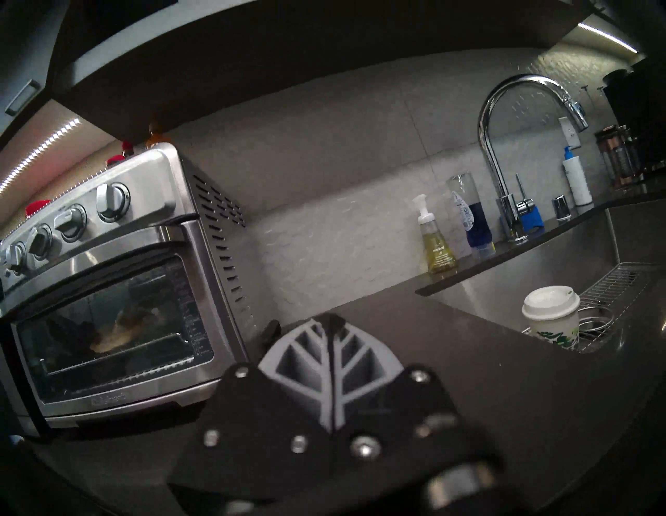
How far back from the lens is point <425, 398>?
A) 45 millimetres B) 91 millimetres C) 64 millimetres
C

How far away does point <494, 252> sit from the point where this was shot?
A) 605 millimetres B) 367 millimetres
A

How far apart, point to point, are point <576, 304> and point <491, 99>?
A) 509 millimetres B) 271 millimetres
A

